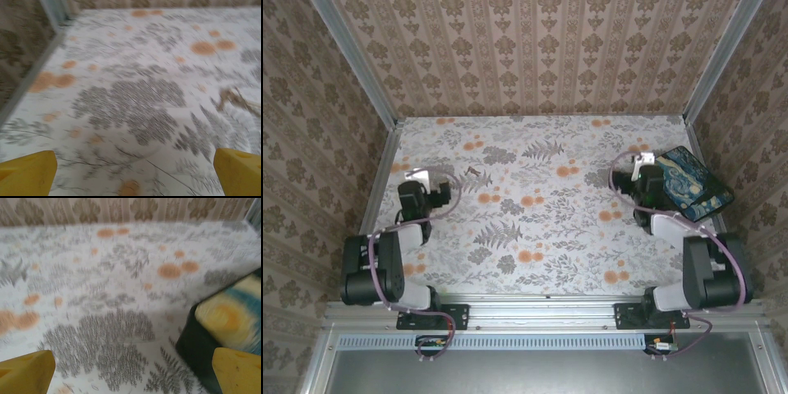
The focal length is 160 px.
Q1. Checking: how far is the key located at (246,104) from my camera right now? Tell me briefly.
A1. Roughly 20.4 cm from the viewpoint.

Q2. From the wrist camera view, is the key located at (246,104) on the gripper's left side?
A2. Nope.

